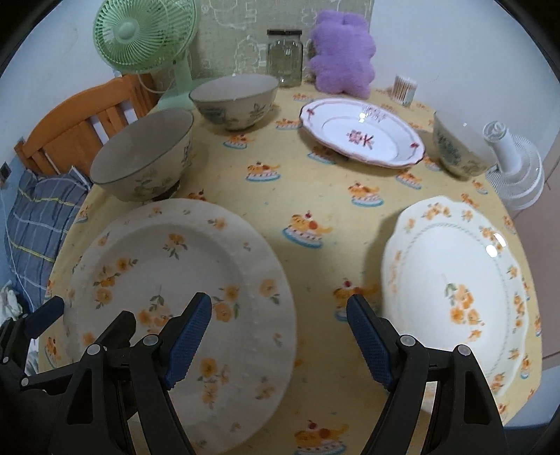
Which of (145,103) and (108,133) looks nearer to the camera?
(145,103)

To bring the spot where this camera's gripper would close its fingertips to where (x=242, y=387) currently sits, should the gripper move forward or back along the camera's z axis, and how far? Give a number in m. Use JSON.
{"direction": "back", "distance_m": 0.026}

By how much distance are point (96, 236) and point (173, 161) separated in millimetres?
145

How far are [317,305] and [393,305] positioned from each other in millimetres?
60

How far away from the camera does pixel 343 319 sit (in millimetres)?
153

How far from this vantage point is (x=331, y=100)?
0.926 feet

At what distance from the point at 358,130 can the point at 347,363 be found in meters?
0.30

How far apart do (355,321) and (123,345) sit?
13.8 cm

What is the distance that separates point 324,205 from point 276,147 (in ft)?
0.35

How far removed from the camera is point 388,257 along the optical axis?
5.49 inches

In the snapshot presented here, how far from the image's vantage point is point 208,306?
10.6 cm

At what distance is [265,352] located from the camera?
0.11 meters

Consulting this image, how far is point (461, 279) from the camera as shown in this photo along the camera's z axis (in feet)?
0.51

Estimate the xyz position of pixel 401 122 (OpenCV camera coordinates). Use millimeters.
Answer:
(194, -183, 260)

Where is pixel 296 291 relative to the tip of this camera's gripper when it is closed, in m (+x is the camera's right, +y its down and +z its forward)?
(0.013, 0.004, 0.037)

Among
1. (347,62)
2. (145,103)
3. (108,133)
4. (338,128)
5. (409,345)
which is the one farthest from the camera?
(108,133)

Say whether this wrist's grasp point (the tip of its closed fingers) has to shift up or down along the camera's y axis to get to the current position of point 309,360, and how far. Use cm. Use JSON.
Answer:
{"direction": "down", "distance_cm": 5.1}

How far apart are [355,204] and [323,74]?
32.5cm

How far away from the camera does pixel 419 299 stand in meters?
0.15

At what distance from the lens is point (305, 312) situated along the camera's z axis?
0.16 meters

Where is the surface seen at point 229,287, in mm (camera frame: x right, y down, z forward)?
(-35, 35, 150)

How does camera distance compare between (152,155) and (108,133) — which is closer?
(152,155)

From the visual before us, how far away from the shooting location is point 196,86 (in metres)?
0.36

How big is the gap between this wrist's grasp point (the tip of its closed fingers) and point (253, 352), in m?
0.04

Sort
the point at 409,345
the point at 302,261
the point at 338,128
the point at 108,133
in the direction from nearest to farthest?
the point at 409,345 < the point at 302,261 < the point at 338,128 < the point at 108,133

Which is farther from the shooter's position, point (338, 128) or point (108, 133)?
point (108, 133)

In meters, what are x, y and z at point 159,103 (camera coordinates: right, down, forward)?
(-0.261, -0.301, 0.351)
